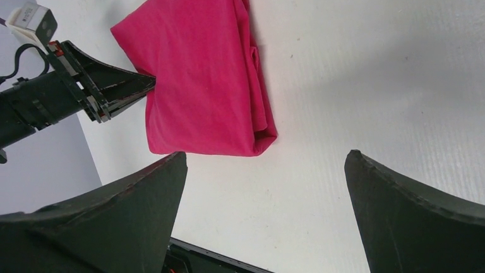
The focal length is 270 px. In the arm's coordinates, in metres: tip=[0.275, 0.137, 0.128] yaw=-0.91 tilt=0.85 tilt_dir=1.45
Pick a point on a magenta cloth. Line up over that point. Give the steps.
Magenta cloth: at (184, 38)
Going straight down, the gripper lands at: (347, 109)
Error right in the picture: about -0.199 m
Error up in the picture: about 0.055 m
Picture right, in the arm's axes = (cos(yaw), sin(yaw)) = (cos(-0.91), sin(-0.91)) = (0.614, -0.790)
Picture up, in the arm's axes = (-sin(yaw), cos(yaw)) = (0.790, 0.614)
Move = error right * picture right + error up * picture up = -0.199 * (0.614, -0.790) + 0.055 * (0.790, 0.614) = (-0.079, 0.191) m
Goal = tip + move = (0.275, 0.137) + (-0.079, 0.191) = (0.196, 0.328) m
Length of the move = sqrt((-0.079)^2 + 0.191^2) = 0.207 m
Lined up to begin with (within 0.02 m)? 0.207 >= 0.02, so no
